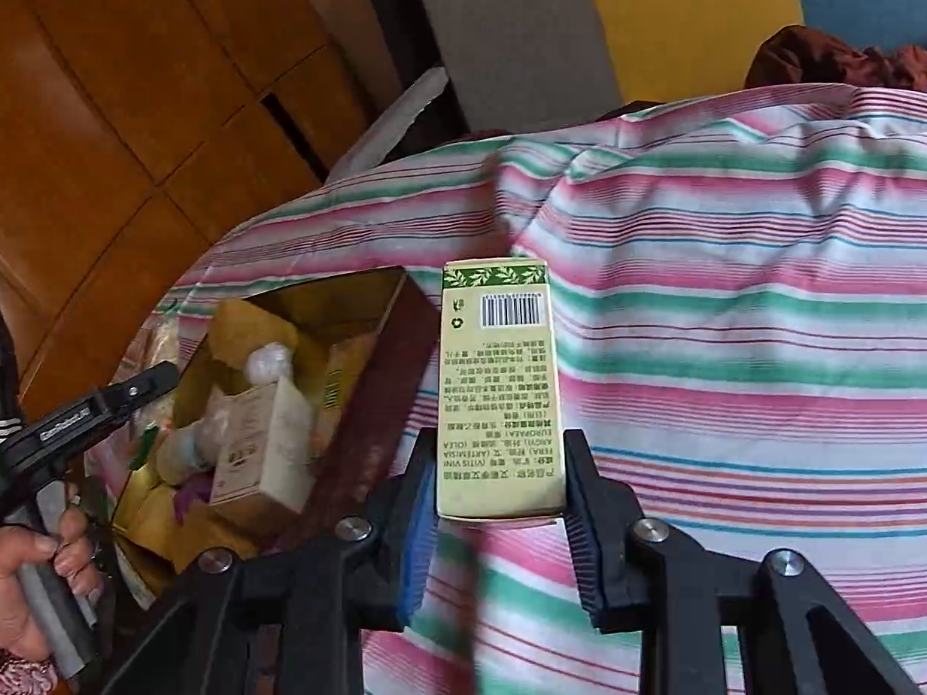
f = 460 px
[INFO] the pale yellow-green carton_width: 29 millimetres.
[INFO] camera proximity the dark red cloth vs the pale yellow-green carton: The pale yellow-green carton.
